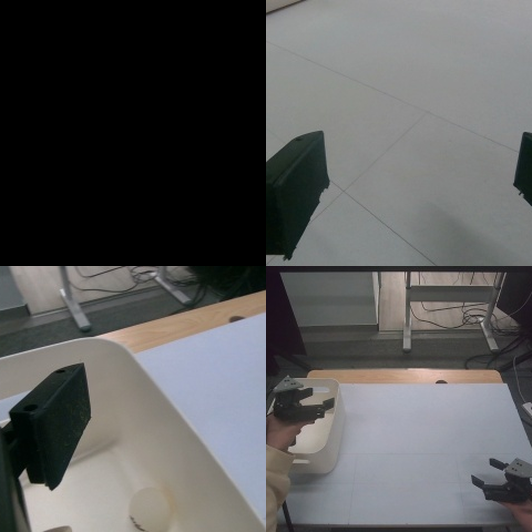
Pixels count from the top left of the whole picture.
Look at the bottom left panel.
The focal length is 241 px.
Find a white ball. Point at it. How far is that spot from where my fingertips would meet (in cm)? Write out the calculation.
Where the fingertips would meet: pixel (175, 388), depth ≈ 10.8 cm
White ball: pixel (150, 509), depth ≈ 23.4 cm
Forward = object depth - fingertip depth = 23.4 - 10.8 = 12.6 cm
Right of the fingertips ≈ -1.9 cm
Down from the fingertips ≈ 11.2 cm
Distance = √(forward² + right² + down²) = √(12.6² + (-1.9)² + 11.2²) = 17.0 cm
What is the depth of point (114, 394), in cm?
24.2
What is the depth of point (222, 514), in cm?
14.7
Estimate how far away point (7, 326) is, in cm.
152.0
